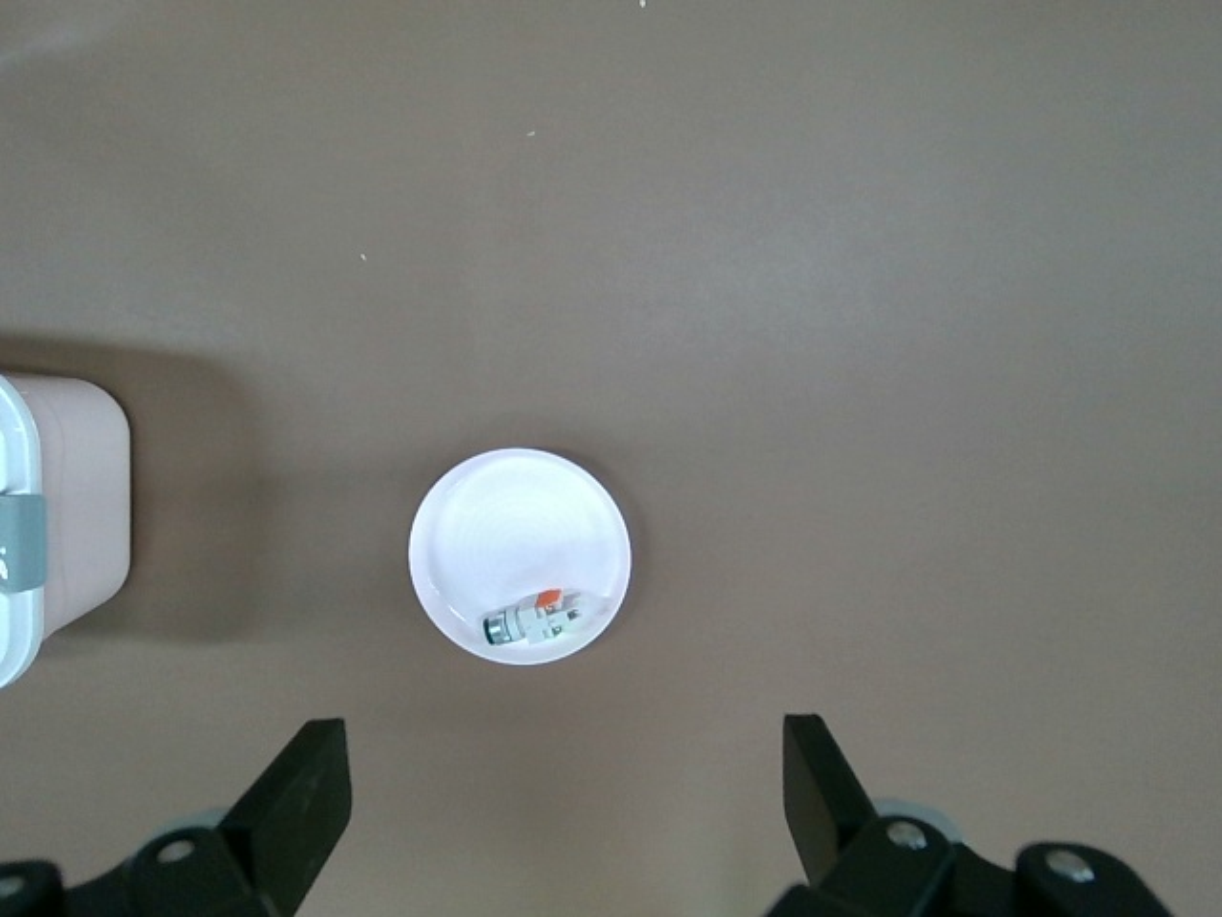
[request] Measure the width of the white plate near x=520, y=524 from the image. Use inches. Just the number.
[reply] 7.2
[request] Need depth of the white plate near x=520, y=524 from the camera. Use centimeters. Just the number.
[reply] 62.1
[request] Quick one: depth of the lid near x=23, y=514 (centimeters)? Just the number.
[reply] 47.9
